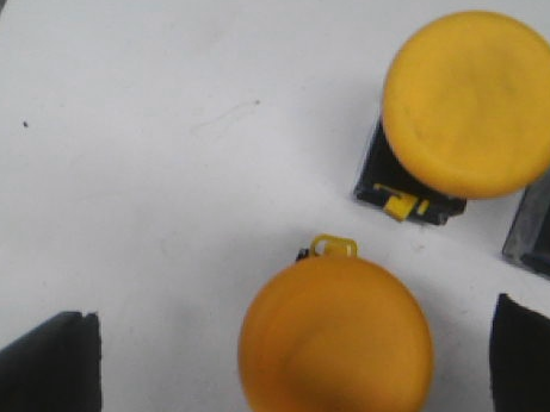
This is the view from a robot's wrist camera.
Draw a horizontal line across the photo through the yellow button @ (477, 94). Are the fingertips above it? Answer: No
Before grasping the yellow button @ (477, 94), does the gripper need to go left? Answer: No
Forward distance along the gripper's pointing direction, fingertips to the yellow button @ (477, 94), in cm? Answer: About 2.1 centimetres
